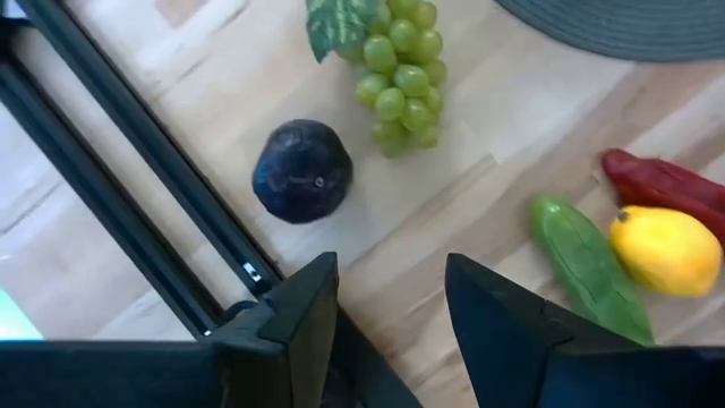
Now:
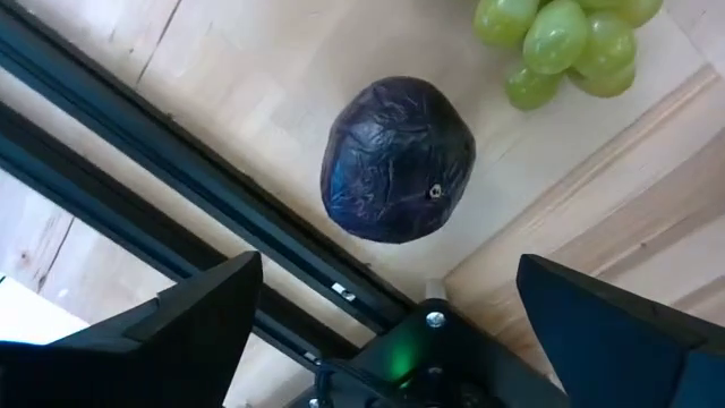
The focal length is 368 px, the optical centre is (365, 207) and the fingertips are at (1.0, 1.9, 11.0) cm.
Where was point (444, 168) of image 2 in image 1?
[327, 171]
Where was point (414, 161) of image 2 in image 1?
[309, 159]
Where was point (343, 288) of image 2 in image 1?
[253, 269]
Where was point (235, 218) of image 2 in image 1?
[190, 200]
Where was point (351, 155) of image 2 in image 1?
[273, 152]
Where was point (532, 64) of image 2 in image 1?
[379, 114]
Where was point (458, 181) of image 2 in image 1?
[337, 185]
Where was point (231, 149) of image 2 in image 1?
[202, 157]
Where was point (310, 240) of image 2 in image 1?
[239, 230]
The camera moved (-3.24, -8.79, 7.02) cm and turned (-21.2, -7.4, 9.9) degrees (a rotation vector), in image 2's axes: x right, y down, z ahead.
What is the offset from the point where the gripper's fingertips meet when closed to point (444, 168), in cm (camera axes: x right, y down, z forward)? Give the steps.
Match in image 1: (327, 171)
Lens distortion: small
With the camera's turn undone = (327, 171) rotated by (21.2, 7.4, -9.9) degrees = (355, 26)
Shift in y = 26 - 168 = -142 px
Pixels from centre = 26 - 207 = -181 px
Depth = (focal length * move down - pixels from centre * move ahead) / shift = (368 * (-8.79) - (-181) * 7.02) / (-142) = (-3234.72 - (-1270.62)) / (-142) = -1964.1 / (-142) = 13.8 cm
Right of the camera = (x - centre x) * depth / focal length = (444 - 365) * 13.8 / 368 = 3.0 cm
Down from the camera = (y - centre y) * depth / focal length = (168 - 207) * 13.8 / 368 = -1.5 cm
Offset = (right, down, depth) - fingertips = (3.0, -1.5, 13.8) - (1.0, 1.9, 11.0) = (2.0, -3.4, 2.8) cm
If I closed now, would that point be between the fingertips? no
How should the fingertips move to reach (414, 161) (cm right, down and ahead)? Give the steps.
Match in image 1: (309, 159)
Lens distortion: small
With the camera's turn undone = (309, 159) rotated by (21.2, 7.4, -9.9) degrees = (332, 16)
Shift in y = 16 - 161 = -145 px
Pixels from centre = 16 - 207 = -191 px
Depth = (focal length * move down - pixels from centre * move ahead) / shift = (368 * (-8.79) - (-191) * 7.02) / (-145) = (-3234.72 - (-1340.82)) / (-145) = -1893.9 / (-145) = 13.1 cm
Right of the camera = (x - centre x) * depth / focal length = (414 - 365) * 13.1 / 368 = 1.7 cm
Down from the camera = (y - centre y) * depth / focal length = (161 - 207) * 13.1 / 368 = -1.6 cm
Offset = (right, down, depth) - fingertips = (1.7, -1.6, 13.1) - (1.0, 1.9, 11.0) = (0.7, -3.5, 2.1) cm
If I closed now, would that point be between the fingertips? no
